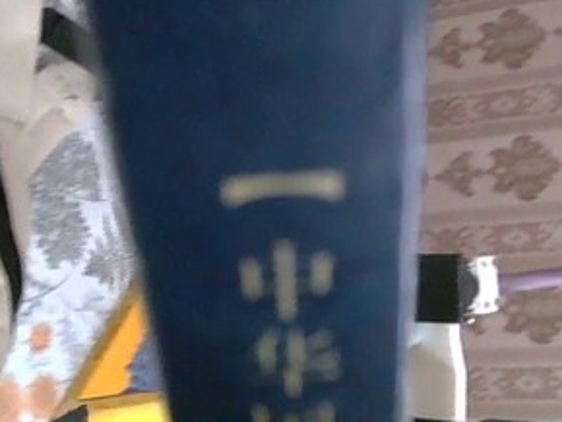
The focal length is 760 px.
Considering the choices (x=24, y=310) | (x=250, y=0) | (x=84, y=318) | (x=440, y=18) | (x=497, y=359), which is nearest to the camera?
(x=250, y=0)

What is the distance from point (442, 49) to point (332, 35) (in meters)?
0.808

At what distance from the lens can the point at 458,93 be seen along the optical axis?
2.633ft

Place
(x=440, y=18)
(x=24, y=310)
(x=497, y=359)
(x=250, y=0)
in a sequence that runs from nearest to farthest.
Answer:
(x=250, y=0)
(x=24, y=310)
(x=497, y=359)
(x=440, y=18)

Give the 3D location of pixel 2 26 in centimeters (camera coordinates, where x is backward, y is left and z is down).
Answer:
(-49.7, 18.6, -12.4)

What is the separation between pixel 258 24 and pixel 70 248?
1.730 feet

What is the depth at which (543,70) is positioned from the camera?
772 millimetres

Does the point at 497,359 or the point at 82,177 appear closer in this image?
the point at 82,177

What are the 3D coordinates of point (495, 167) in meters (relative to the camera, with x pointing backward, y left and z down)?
(-0.772, -0.219, -0.045)

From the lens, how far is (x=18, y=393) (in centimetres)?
48.7

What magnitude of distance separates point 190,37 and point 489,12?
32.28 inches

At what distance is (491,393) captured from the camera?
2.401ft

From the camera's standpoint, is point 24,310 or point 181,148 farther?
point 24,310

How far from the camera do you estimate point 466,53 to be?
2.647 ft

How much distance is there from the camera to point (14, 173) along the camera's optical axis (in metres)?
0.493

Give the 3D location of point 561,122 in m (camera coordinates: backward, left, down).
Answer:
(-0.755, -0.282, -0.089)

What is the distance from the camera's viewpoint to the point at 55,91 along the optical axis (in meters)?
0.545

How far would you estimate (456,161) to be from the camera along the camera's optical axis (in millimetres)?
790

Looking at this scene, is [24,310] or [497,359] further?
[497,359]

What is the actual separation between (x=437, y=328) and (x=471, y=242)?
0.530 meters

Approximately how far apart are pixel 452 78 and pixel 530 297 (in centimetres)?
24.4

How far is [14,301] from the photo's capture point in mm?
441
